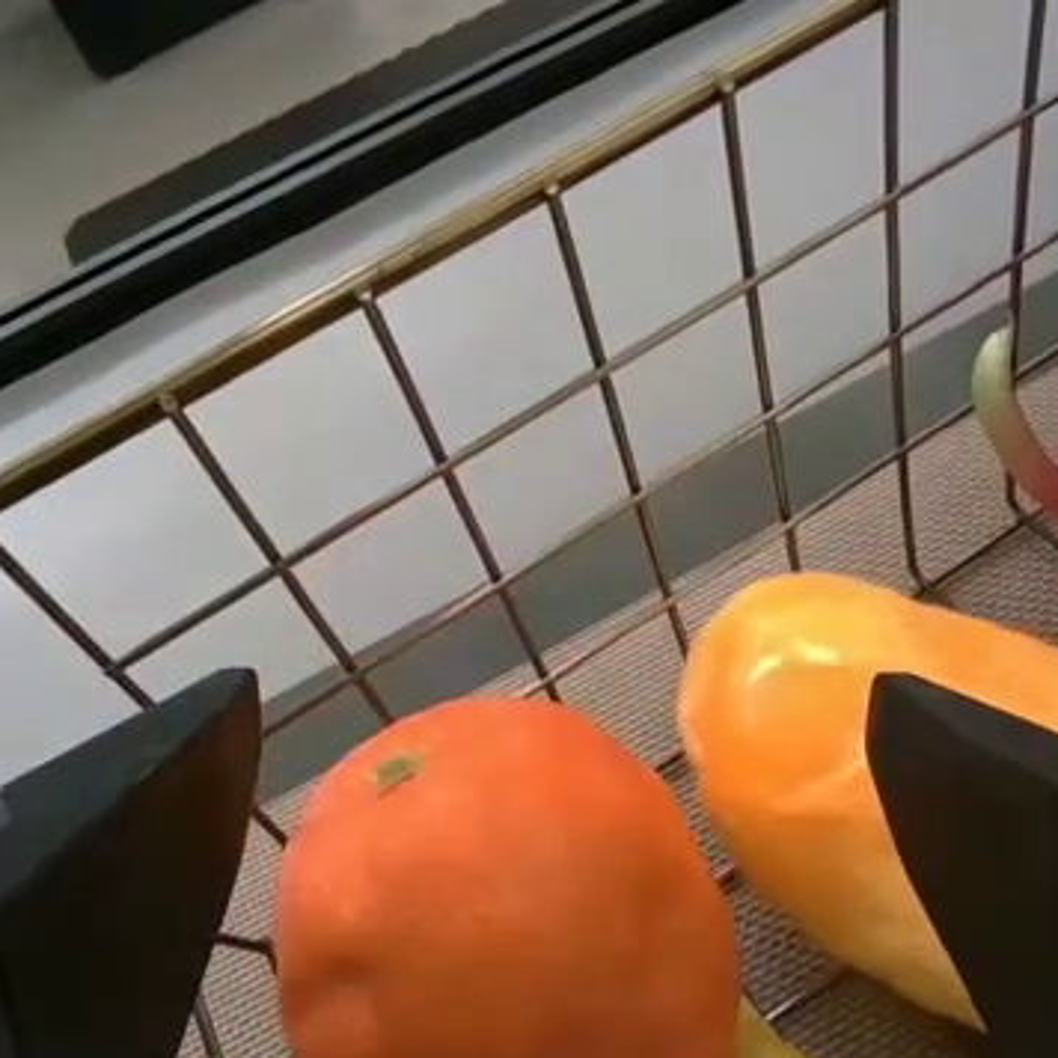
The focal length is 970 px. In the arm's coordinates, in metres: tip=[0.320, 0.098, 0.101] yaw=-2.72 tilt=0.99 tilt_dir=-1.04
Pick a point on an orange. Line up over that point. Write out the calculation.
Orange: at (503, 890)
Going straight down, the gripper lands at: (586, 795)
Error right in the image ≈ -0.011 m
Error up in the image ≈ -0.013 m
Image right, in the arm's axes = (cos(yaw), sin(yaw)) = (cos(-2.72), sin(-2.72)) = (-0.912, -0.409)
Image up, in the arm's axes = (-sin(yaw), cos(yaw)) = (0.409, -0.912)
Move = error right × image right + error up × image up = -0.011 × (-0.912, -0.409) + (-0.013) × (0.409, -0.912) = (0.005, 0.016) m
New position = tip + move = (0.320, 0.098) + (0.005, 0.016) = (0.325, 0.114) m
Length of the move = √(0.005² + 0.016²) = 0.017 m
Already lined up (within 0.02 m)? 0.017 < 0.02, so yes
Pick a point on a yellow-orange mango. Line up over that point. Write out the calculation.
Yellow-orange mango: at (803, 744)
Going straight down, the gripper lands at: (586, 795)
Error right in the image ≈ 0.030 m
Error up in the image ≈ 0.009 m
Image right, in the arm's axes = (cos(yaw), sin(yaw)) = (cos(-2.72), sin(-2.72)) = (-0.912, -0.409)
Image up, in the arm's axes = (-sin(yaw), cos(yaw)) = (0.409, -0.912)
Move = error right × image right + error up × image up = 0.030 × (-0.912, -0.409) + 0.009 × (0.409, -0.912) = (-0.024, -0.020) m
New position = tip + move = (0.320, 0.098) + (-0.024, -0.020) = (0.296, 0.078) m
Length of the move = √((-0.024)² + (-0.020)²) = 0.031 m
Already lined up (within 0.02 m)? 0.031 ≥ 0.02, so no
